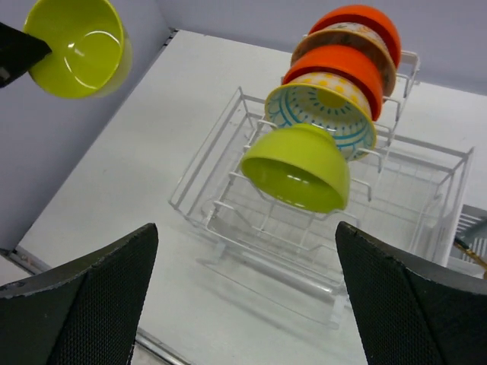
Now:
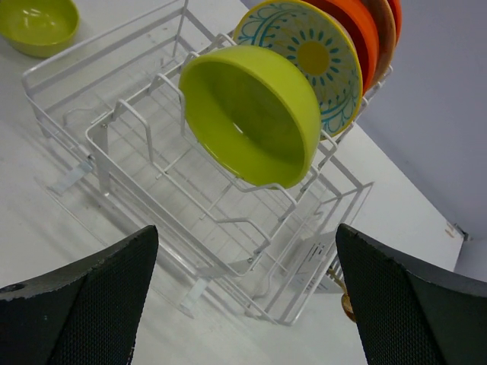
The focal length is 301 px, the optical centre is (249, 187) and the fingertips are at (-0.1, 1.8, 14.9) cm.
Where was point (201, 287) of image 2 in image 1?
[341, 302]
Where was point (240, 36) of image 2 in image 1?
[270, 116]
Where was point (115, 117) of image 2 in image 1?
[218, 209]
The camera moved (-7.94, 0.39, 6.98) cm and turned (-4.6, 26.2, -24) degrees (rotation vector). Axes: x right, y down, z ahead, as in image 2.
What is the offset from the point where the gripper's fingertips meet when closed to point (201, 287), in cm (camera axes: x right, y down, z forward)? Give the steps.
In image 1: (341, 302)
Lens distortion: small
Corrected for the turn = (341, 302) rotated by (4.6, -26.2, 24) degrees = (155, 274)
Disparity in x = 155 - 201 = -46 px
Pixels from centre = 155 - 249 = -94 px
Depth = (focal length * move right - pixels from centre * move ahead) / disparity = (301 * (-7.94) - (-94) * 6.98) / (-46) = (-2389.94 - (-656.12)) / (-46) = -1733.82 / (-46) = 37.7 cm
Right of the camera ≈ -6.1 cm
Down from the camera ≈ 12.7 cm
Offset = (right, down, depth) - fingertips = (-6.1, 12.7, 37.7) - (-0.1, 1.8, 14.9) = (-6.0, 10.9, 22.8) cm
Between the fingers? no
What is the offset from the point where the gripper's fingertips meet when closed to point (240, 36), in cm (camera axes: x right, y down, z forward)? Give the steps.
In image 1: (270, 116)
Lens distortion: small
Corrected for the turn = (270, 116) rotated by (4.6, -26.2, 24) degrees = (165, 72)
Disparity in x = 165 - 240 = -75 px
Pixels from centre = 165 - 249 = -84 px
Depth = (focal length * move right - pixels from centre * move ahead) / disparity = (301 * (-7.94) - (-84) * 6.98) / (-75) = (-2389.94 - (-586.32)) / (-75) = -1803.62 / (-75) = 24.0 cm
Right of the camera ≈ -0.8 cm
Down from the camera ≈ -12.2 cm
Offset = (right, down, depth) - fingertips = (-0.8, -12.2, 24.0) - (-0.1, 1.8, 14.9) = (-0.7, -14.0, 9.1) cm
Between the fingers? no
